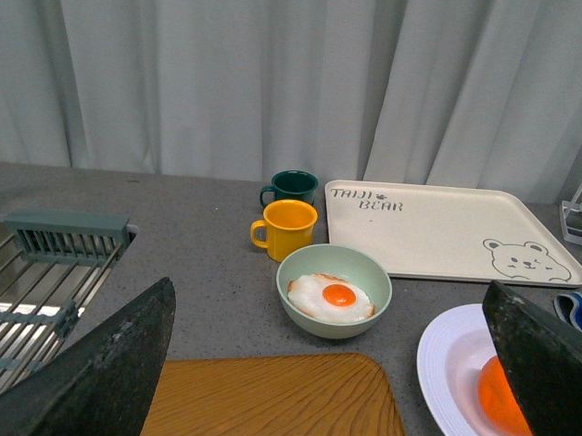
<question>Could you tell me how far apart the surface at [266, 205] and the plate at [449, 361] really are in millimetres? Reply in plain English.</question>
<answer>Around 380 mm, point to point.</answer>
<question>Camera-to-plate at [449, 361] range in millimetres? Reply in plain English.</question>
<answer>Estimated at 386 mm.</answer>
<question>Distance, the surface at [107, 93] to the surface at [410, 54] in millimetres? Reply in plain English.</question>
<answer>Close to 532 mm.</answer>
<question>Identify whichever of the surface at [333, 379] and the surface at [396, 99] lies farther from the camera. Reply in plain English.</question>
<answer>the surface at [396, 99]</answer>
